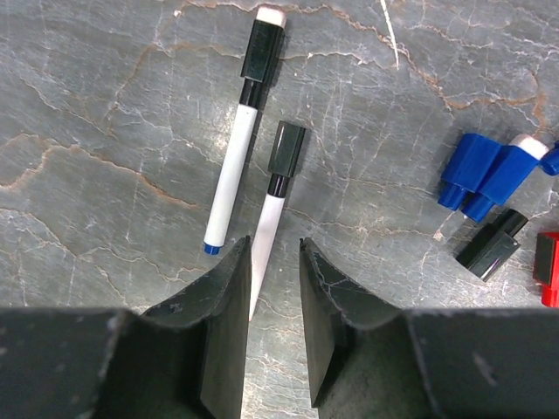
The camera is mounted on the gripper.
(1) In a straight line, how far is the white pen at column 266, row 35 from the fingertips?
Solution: approximately 9.0 cm
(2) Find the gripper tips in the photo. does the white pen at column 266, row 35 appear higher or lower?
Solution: higher
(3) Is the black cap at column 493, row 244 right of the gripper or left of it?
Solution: right
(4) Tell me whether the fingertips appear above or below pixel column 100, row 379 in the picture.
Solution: above
